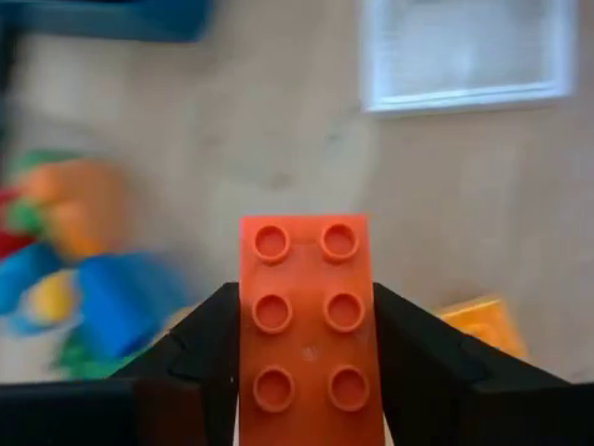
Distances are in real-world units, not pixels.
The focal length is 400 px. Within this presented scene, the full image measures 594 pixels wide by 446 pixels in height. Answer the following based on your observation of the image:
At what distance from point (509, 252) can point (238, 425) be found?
6.95 inches

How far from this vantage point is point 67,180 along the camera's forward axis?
0.793 ft

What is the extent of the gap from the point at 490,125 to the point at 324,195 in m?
0.09

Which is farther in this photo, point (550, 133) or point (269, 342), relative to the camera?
point (550, 133)

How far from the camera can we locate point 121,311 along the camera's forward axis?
0.657ft

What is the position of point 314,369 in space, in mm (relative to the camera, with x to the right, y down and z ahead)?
(4, 32, 88)

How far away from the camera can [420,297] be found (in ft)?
0.73

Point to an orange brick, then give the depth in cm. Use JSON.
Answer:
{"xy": [307, 325], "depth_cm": 9.1}

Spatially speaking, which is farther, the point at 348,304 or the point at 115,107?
the point at 115,107

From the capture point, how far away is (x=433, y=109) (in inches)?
8.27

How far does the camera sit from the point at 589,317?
0.20 meters

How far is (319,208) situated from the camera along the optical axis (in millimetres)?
239

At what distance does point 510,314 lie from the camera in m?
0.21

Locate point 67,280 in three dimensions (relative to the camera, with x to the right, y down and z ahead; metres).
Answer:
(-0.132, 0.033, 0.219)

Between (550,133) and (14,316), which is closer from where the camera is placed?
(550,133)

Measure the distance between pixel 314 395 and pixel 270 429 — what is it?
1.2 centimetres

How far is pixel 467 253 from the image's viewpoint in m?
0.22

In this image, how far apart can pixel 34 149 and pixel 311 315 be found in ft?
1.01
